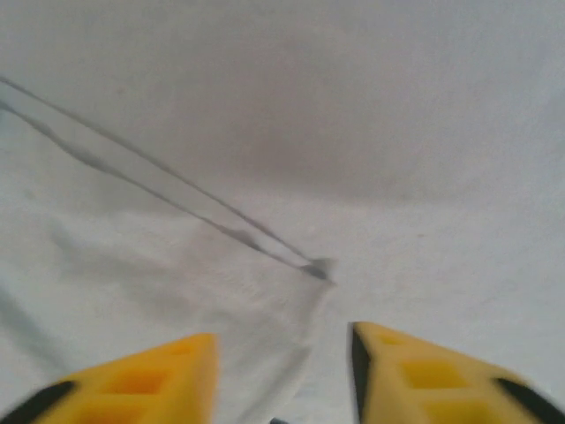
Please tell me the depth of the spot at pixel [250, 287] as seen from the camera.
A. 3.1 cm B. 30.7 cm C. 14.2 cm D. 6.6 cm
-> C.
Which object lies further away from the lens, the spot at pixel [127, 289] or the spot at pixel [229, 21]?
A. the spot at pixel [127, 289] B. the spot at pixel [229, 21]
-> A.
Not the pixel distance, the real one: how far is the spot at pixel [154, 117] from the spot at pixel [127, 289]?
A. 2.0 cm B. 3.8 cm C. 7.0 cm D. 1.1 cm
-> C.
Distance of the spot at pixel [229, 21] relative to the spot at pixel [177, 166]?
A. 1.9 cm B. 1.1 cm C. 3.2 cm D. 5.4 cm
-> D.
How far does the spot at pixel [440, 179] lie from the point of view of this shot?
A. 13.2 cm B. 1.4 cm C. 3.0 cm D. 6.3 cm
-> A.
